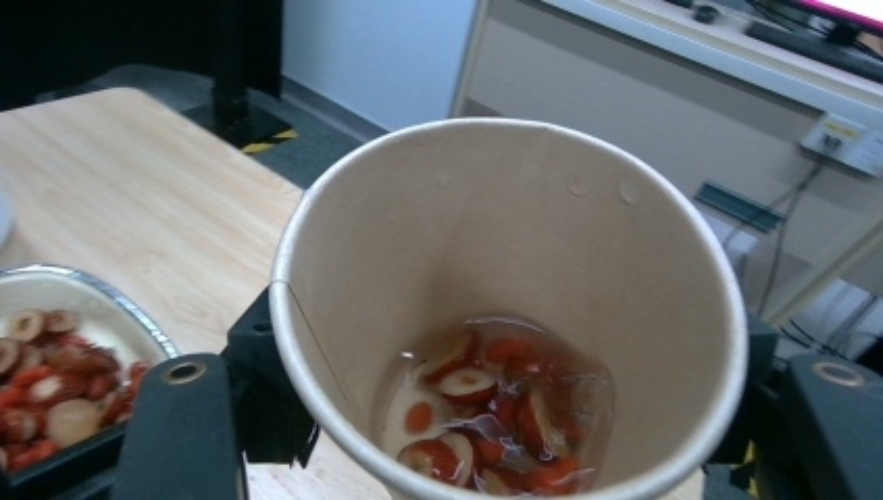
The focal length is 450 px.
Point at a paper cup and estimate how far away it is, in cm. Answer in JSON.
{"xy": [509, 301], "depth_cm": 13.7}
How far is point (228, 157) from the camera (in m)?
0.544
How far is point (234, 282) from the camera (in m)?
0.411
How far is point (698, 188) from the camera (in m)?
1.261
